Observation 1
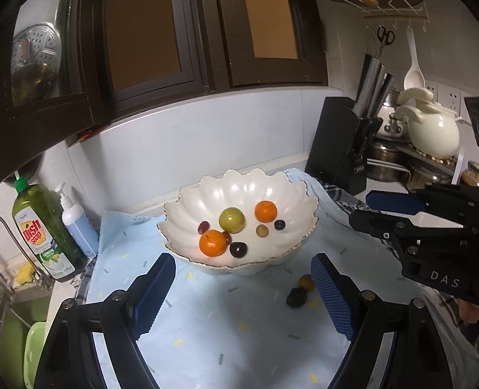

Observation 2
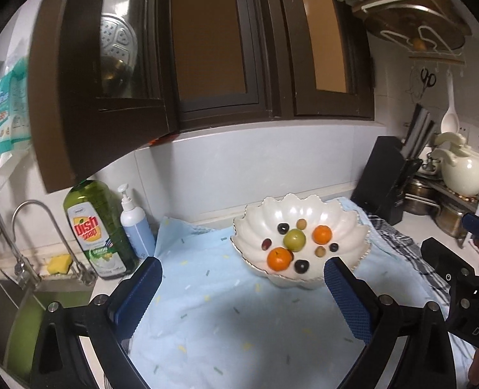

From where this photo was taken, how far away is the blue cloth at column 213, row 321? Seen from the camera, the blue cloth at column 213, row 321 lies at a depth of 0.263 m.
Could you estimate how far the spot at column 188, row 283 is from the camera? Seen from the camera, the spot at column 188, row 283 lies at a depth of 0.344 m.
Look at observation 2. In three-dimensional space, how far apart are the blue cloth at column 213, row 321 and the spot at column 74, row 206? The distance of the blue cloth at column 213, row 321 from the spot at column 74, row 206 is about 0.321 m.
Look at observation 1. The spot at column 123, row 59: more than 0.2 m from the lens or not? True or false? True
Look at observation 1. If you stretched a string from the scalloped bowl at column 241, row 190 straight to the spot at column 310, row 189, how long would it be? Taking depth into account, the scalloped bowl at column 241, row 190 and the spot at column 310, row 189 are 0.159 m apart.
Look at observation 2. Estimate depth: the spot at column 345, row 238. Along the camera's viewing axis, the spot at column 345, row 238 is 0.372 m out.
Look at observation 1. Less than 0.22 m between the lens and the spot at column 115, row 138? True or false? False
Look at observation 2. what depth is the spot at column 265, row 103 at Relative to the camera, the spot at column 265, row 103 sits at a depth of 0.539 m.
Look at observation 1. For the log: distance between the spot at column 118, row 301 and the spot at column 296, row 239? The vector from the spot at column 118, row 301 to the spot at column 296, row 239 has a length of 0.275 m.
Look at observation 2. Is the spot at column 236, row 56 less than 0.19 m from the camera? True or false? False
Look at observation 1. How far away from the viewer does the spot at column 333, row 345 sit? The depth of the spot at column 333, row 345 is 0.164 m.
